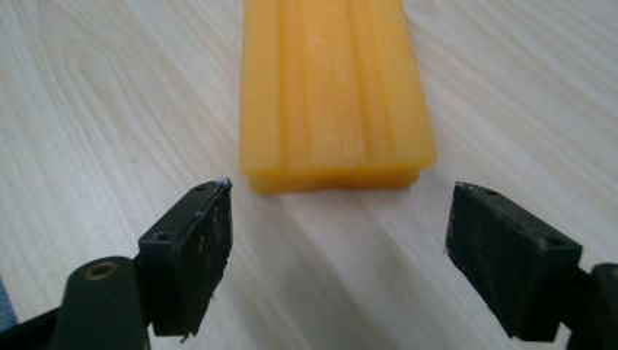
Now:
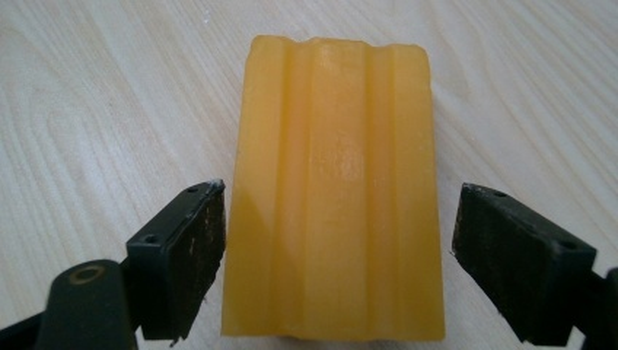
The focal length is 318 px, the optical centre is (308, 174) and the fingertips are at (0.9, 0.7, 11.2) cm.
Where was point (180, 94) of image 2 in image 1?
[190, 34]
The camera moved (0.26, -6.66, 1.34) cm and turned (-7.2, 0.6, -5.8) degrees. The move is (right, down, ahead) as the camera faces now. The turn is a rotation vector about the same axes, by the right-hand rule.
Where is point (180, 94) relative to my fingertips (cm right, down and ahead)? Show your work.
In image 1: (190, 34)
Lens distortion: small
With the camera's turn undone = (190, 34) rotated by (7.2, -0.6, 5.8) degrees = (196, -30)
Parallax in y = -30 − 94 = -124 px
Pixels from centre = -30 − 174 = -204 px
Depth = (focal length × move down − pixels from centre × move ahead) ÷ parallax = (318 × (-6.66) − (-204) × 1.34) ÷ (-124) = (-2117.88 − (-273.36)) ÷ (-124) = -1844.52 ÷ (-124) = 14.9 cm
Right of the camera = (x − centre x) × depth ÷ focal length = (180 − 308) × 14.9 ÷ 318 = -6.0 cm
Down from the camera = (y − centre y) × depth ÷ focal length = (94 − 174) × 14.9 ÷ 318 = -3.7 cm
From the fingertips = (right, down, depth) − fingertips = (-6.0, -3.7, 14.9) − (0.9, 0.7, 11.2) = (-6.9, -4.4, 3.7) cm
Between the fingers? no
